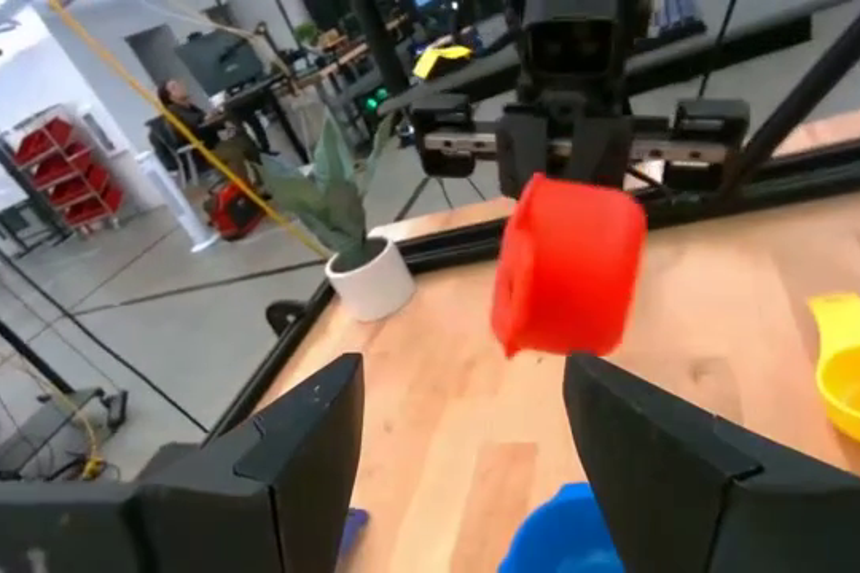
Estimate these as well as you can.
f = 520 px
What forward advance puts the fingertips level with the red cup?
Looking down the gripper's axis, the fingertips are behind the red cup by 8.9 cm.
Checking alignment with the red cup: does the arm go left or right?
Relative to the end effector, the red cup falls on the right.
